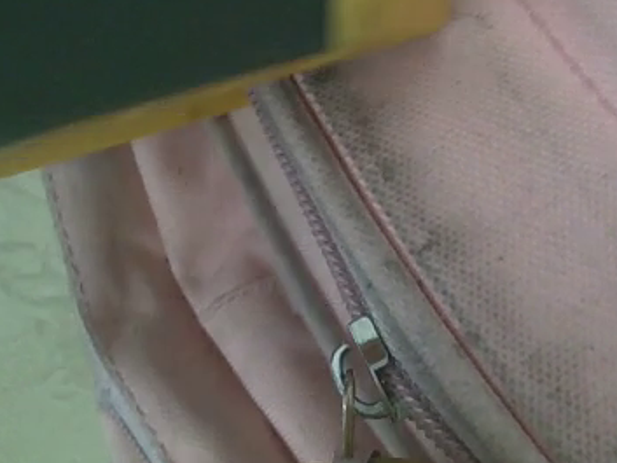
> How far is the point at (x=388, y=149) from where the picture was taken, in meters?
0.091
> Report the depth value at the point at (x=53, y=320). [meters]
0.242
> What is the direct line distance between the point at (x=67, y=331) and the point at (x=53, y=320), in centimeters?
0.8
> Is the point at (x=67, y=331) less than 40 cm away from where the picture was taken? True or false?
True
